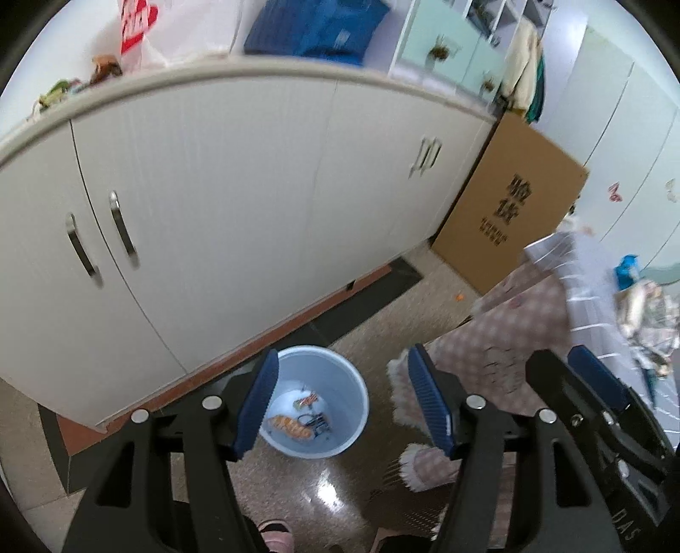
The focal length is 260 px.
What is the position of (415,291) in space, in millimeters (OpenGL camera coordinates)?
(327, -37, -1124)

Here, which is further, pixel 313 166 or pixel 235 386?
pixel 313 166

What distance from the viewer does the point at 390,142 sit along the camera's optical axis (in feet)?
1.727

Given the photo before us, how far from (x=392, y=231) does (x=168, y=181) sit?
29.99 inches

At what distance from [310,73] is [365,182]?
1.046ft

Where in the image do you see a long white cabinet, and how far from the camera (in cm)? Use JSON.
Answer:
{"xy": [234, 192], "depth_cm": 36.1}

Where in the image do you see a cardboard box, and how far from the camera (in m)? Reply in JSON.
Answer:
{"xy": [510, 204], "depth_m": 0.928}

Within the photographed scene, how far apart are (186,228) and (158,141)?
151 millimetres

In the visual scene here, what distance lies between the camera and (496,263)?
43.20 inches

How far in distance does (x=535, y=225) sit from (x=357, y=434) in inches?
41.75

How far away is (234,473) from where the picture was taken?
0.536 metres

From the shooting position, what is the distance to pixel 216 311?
53.7cm

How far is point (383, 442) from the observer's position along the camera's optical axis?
694 mm

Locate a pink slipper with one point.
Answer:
(276, 532)

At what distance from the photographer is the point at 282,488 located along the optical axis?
0.542 m

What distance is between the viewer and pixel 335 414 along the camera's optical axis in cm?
66.7

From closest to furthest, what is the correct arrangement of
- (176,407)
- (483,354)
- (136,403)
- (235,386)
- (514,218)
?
1. (235,386)
2. (483,354)
3. (136,403)
4. (176,407)
5. (514,218)

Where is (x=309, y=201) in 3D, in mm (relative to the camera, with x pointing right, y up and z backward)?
(-65, 163, -501)

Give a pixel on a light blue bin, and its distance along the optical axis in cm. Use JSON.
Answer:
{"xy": [353, 383], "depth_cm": 55.0}

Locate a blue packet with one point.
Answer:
(628, 268)

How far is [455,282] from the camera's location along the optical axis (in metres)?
1.230

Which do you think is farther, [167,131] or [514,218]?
[514,218]

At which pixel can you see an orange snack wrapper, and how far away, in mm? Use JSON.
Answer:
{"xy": [291, 426], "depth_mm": 630}
